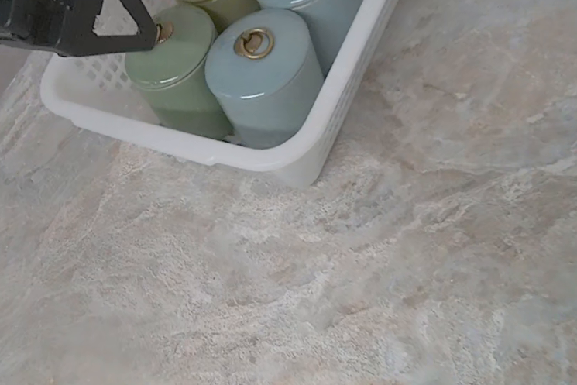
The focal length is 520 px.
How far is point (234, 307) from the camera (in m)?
0.418
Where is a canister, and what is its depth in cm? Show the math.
Pixel: (262, 68)
Edges: (221, 104), (313, 49)
Apparent size = sqrt((313 - 221)^2 + (104 - 49)^2) = 107 px
Actual size: about 7.6 cm
Depth = focal length * actual size / apparent size = 520 * 7.6 / 107 = 36.9 cm
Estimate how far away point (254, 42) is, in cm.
38.7
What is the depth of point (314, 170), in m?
0.408
